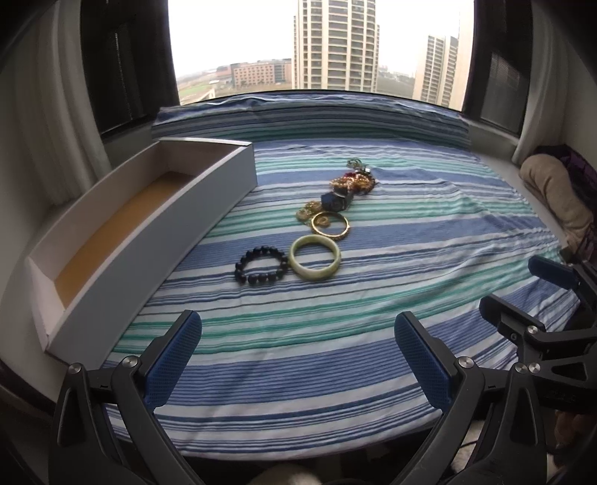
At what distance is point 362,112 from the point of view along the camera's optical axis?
0.640 metres

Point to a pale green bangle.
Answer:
[315,257]

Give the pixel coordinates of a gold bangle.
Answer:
[330,224]

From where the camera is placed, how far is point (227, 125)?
62.0cm

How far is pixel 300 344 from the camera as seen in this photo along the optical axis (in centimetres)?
25.6

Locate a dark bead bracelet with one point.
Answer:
(261,265)

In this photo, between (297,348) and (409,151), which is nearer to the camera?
(297,348)

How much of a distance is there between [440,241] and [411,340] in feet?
1.159

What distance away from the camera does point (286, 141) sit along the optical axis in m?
0.654

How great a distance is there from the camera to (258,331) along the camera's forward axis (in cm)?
26.8

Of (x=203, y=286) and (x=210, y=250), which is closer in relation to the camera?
(x=203, y=286)

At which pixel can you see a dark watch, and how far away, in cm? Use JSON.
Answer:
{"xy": [336, 202], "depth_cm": 40.1}

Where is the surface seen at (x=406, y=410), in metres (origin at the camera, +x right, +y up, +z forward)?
(0.124, -0.185, 0.189)

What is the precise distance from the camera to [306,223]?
0.399 metres

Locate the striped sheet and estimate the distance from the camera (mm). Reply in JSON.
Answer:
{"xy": [336, 336], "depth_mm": 261}

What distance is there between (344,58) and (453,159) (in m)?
0.550

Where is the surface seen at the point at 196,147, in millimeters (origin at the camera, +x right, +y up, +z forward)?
(-230, 227, 458)

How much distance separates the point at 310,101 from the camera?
0.613m

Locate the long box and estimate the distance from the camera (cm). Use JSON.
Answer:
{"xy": [149, 228], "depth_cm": 26.4}

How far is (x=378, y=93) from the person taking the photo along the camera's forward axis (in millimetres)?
724

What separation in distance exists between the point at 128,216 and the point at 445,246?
668 mm

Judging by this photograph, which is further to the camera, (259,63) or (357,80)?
(357,80)

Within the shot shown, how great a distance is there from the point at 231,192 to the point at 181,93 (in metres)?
0.621
